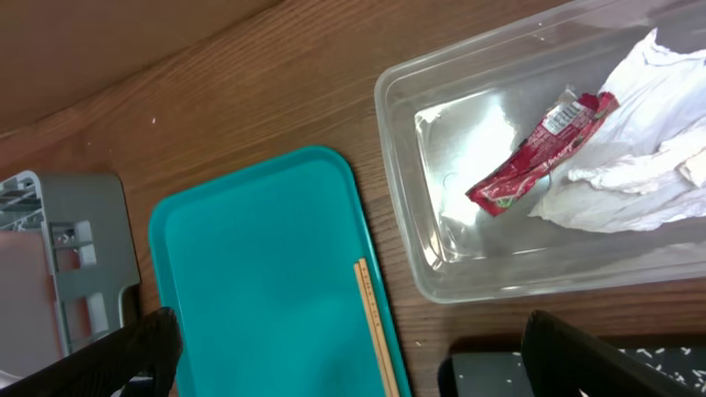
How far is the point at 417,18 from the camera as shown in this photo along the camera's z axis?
1.236 feet

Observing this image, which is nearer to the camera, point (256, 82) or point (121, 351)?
point (121, 351)

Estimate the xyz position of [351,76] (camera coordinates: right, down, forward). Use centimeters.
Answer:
(0.2, -13.5, 40.1)

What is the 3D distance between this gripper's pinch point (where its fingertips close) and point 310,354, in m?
0.352

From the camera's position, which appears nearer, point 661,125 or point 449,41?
point 661,125

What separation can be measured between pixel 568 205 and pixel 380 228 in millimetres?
178

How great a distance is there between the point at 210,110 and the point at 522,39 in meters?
0.372

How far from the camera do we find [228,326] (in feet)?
1.479

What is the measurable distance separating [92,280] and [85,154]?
0.710ft

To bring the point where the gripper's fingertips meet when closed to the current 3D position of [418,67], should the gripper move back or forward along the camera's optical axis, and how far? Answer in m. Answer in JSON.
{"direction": "forward", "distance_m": 0.182}

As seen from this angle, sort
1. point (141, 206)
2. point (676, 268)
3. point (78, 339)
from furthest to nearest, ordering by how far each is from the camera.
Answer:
point (141, 206), point (78, 339), point (676, 268)

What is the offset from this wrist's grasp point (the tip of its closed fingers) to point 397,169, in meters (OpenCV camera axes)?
(0.038, -0.057, 0.186)

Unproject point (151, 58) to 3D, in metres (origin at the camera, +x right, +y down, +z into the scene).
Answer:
(-0.273, -0.191, 0.490)

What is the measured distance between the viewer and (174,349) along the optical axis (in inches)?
3.64

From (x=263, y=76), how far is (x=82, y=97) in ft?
1.072

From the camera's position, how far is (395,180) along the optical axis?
0.908 feet

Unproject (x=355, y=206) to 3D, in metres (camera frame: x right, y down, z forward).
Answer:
(0.006, 0.011, 0.390)

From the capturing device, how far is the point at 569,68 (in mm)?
325

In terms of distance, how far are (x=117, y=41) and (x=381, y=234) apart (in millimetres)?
401

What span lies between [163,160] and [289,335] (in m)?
0.294

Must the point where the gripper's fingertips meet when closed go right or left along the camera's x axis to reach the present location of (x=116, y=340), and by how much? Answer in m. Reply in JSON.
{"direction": "left", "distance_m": 0.047}

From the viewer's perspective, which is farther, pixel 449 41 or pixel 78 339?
pixel 78 339

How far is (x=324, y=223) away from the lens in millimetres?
407

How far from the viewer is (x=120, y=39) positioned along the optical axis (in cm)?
43.6

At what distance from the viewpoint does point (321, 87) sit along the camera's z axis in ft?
1.359

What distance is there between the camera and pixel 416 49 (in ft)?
1.235

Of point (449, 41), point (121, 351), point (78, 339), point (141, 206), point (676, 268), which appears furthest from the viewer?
point (141, 206)
